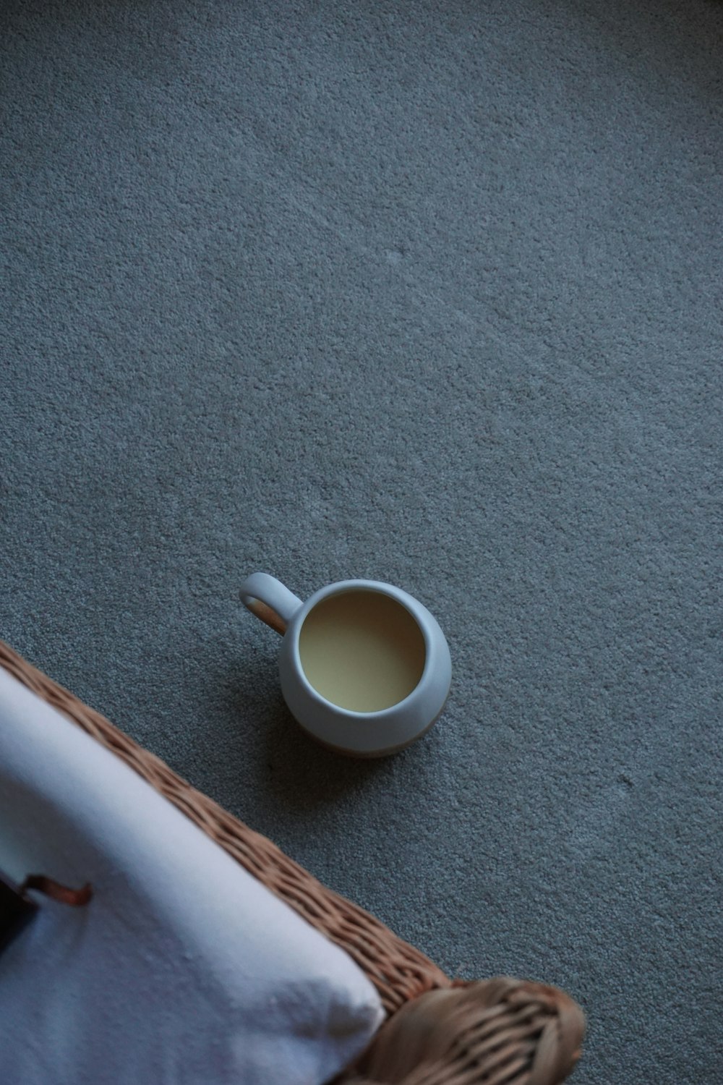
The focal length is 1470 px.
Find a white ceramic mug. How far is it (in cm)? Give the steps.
Pixel: (356, 662)
Opposite edges: (249, 577), (434, 720)
Span in pixels = sqrt((434 - 249)**2 + (720 - 577)**2) = 234 px
Physical span ~ 13.3 cm
Depth = focal length * physical span / span in pixels = 1470 * 13.3 / 234 = 83.6 cm
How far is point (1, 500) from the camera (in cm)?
95.0
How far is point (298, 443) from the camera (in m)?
0.965
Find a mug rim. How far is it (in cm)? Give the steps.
Pixel: (344, 590)
Opposite edges: (356, 720), (359, 581)
Span in pixels = sqrt((359 - 356)**2 + (720 - 581)**2) = 139 px
Physical span ~ 7.9 cm
Depth = focal length * physical span / span in pixels = 1470 * 7.9 / 139 = 83.5 cm
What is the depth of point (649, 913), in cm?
85.3
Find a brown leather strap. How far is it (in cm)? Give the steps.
Pixel: (58, 890)
Opposite edges: (23, 882), (90, 898)
Span in pixels = sqrt((90 - 23)**2 + (898 - 882)**2) = 69 px
Physical span ~ 3.1 cm
Depth = focal length * physical span / span in pixels = 1470 * 3.1 / 69 = 66.0 cm
